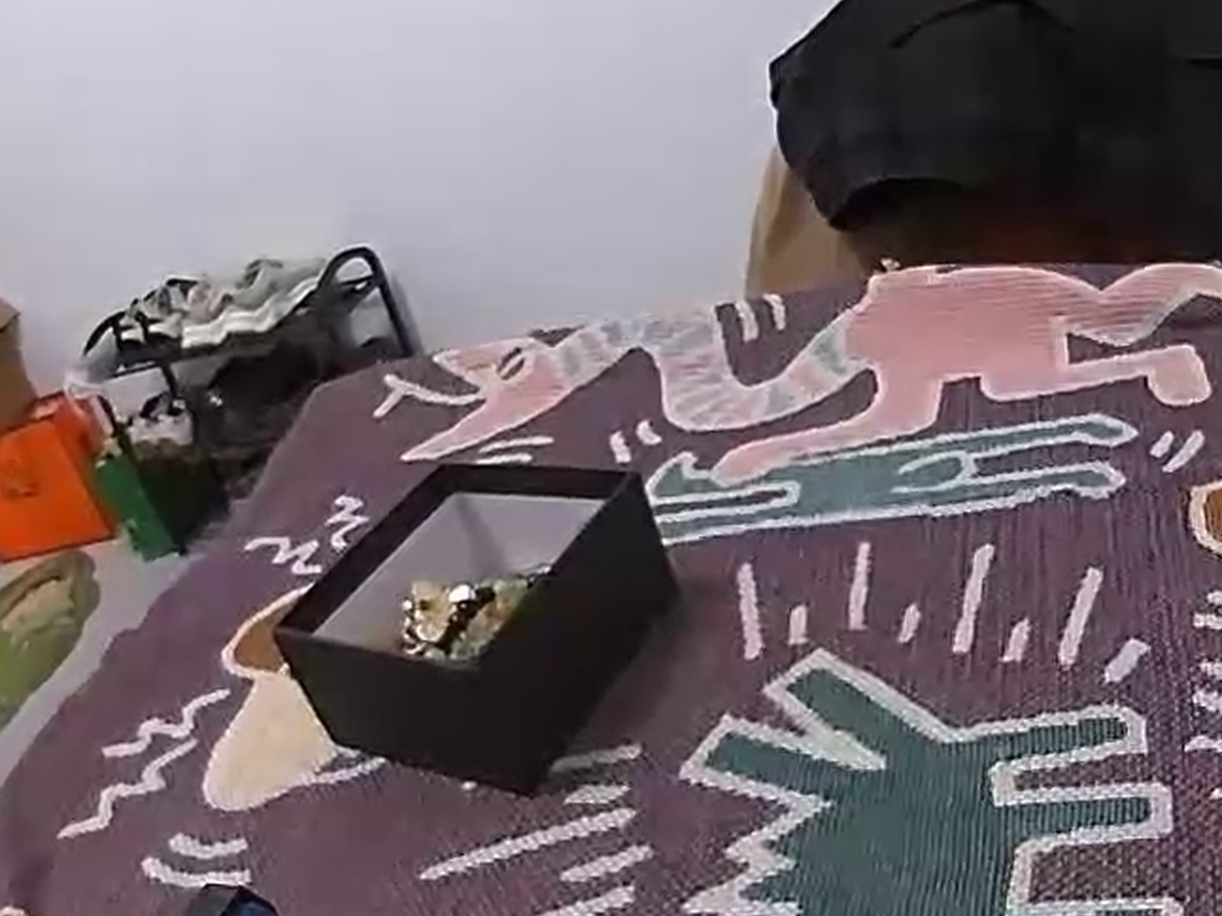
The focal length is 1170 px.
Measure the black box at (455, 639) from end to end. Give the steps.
Actual size ~ 13.7 cm
Endpoints: (372, 753), (581, 468)
Apparent size = sqrt((581 - 372)**2 + (753 - 468)**2) = 353 px
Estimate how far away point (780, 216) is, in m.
0.789
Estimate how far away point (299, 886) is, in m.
0.375
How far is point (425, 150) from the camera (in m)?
1.883
